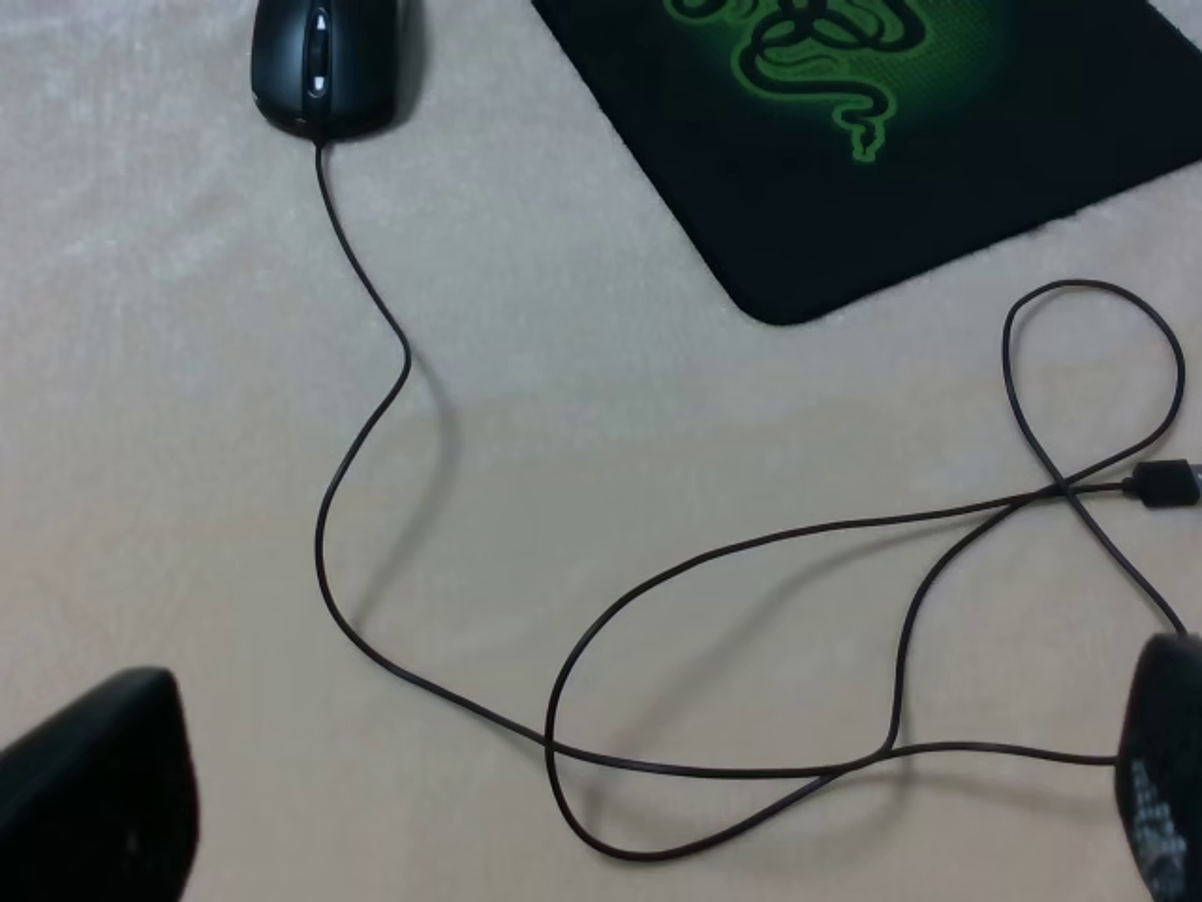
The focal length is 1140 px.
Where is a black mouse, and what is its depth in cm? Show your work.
Position in the image: (323, 55)
Opposite edges: (252, 71), (397, 71)
Size in pixels = 397 - 252 = 145 px
Physical size ≈ 5.7 cm
Distance from the camera = focal length × physical size / size in pixels = 1140 × 5.7 / 145 = 44.8 cm
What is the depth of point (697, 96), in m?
0.477
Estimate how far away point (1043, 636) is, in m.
0.358
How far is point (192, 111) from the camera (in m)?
0.472
